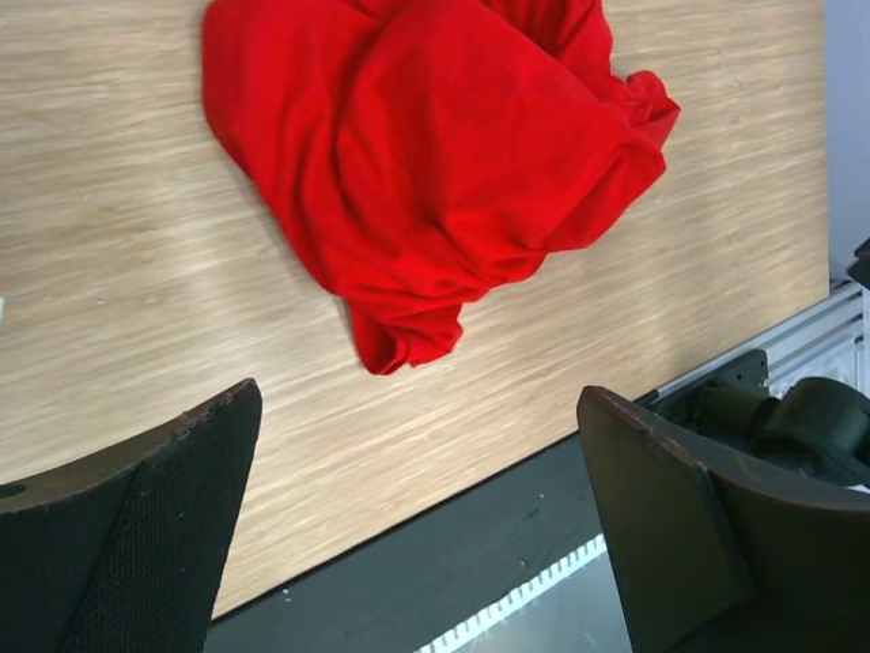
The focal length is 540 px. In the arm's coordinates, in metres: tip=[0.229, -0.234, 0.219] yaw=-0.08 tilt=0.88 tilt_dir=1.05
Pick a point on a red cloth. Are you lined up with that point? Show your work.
Red cloth: at (430, 146)
Going straight down, the gripper lands at: (273, 325)
Error right in the image ~ 0.083 m
Error up in the image ~ 0.107 m
Image right, in the arm's axes = (cos(yaw), sin(yaw)) = (cos(-0.08), sin(-0.08)) = (0.997, -0.080)
Image up, in the arm's axes = (-sin(yaw), cos(yaw)) = (0.080, 0.997)
Move = error right * image right + error up * image up = 0.083 * (0.997, -0.080) + 0.107 * (0.080, 0.997) = (0.091, 0.100) m
Goal = tip + move = (0.229, -0.234) + (0.091, 0.100) = (0.320, -0.134) m
Distance to move = sqrt(0.091**2 + 0.100**2) = 0.135 m
Lined up (within 0.02 m)? 0.135 >= 0.02, so no
